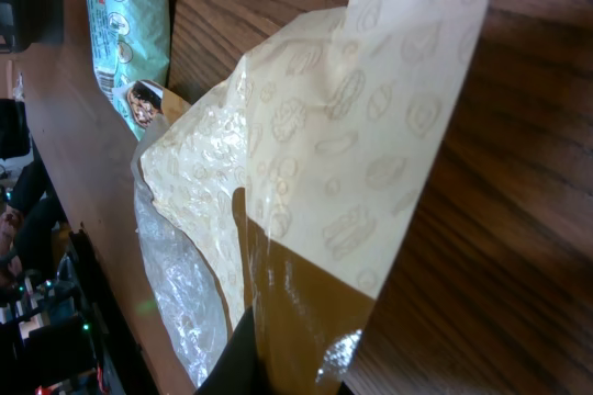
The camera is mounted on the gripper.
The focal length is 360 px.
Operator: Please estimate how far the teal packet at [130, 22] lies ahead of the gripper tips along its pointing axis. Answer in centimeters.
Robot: Approx. 14.7 cm
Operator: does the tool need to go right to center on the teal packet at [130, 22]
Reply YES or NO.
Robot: NO
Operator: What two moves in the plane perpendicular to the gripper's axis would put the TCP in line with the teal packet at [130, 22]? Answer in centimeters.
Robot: Left 8.7 cm, up 7.7 cm
